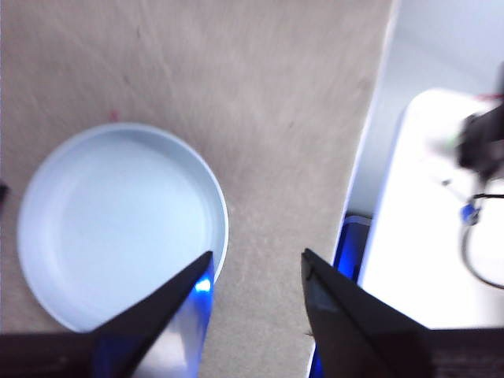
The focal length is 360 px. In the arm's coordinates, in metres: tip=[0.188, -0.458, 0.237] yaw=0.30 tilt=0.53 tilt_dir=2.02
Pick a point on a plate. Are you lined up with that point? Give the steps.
Plate: at (123, 205)
Where the gripper would land: (279, 254)
Error right in the image ≈ -0.156 m
Error up in the image ≈ 0.051 m
Image right, in the arm's axes = (cos(yaw), sin(yaw)) = (cos(0.30), sin(0.30)) = (0.955, 0.296)
Image up, in the arm's axes = (-sin(yaw), cos(yaw)) = (-0.296, 0.955)
Move = error right * image right + error up * image up = -0.156 * (0.955, 0.296) + 0.051 * (-0.296, 0.955) = (-0.164, 0.003) m
New position = tip + move = (0.188, -0.458) + (-0.164, 0.003) = (0.024, -0.455) m
Distance to move = sqrt((-0.164)^2 + 0.003^2) = 0.164 m
Lined up (within 0.02 m)? 0.164 >= 0.02, so no
